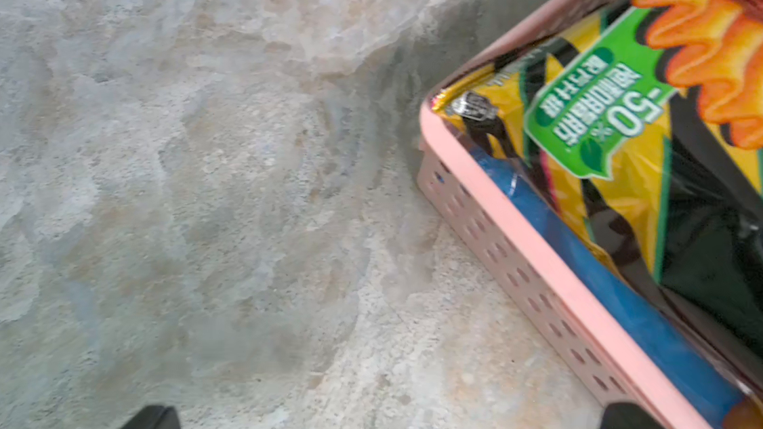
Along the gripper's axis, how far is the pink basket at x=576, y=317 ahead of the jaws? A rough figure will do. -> 7 cm forward.
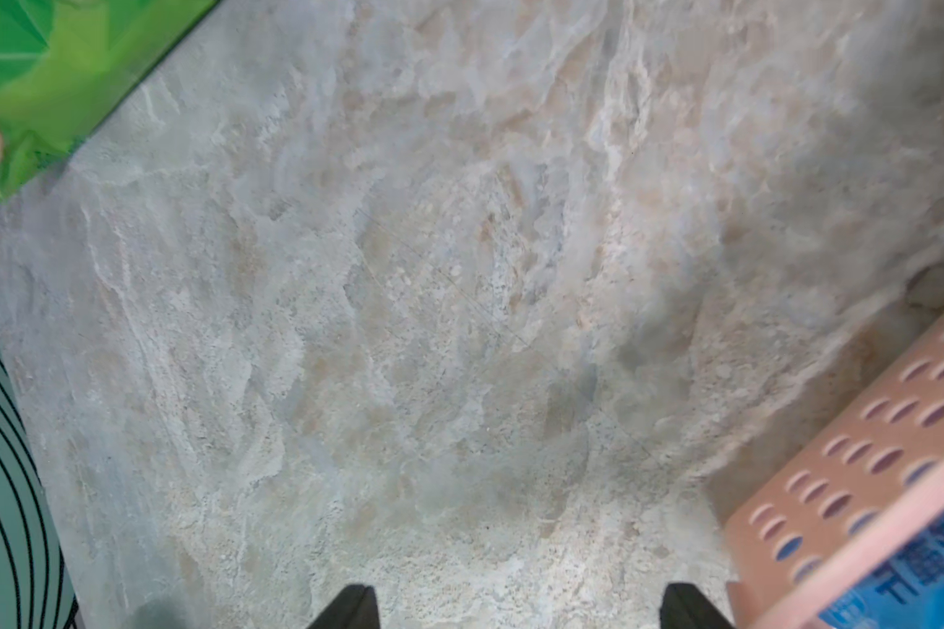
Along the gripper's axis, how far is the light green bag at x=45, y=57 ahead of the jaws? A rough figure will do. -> 19 cm forward.
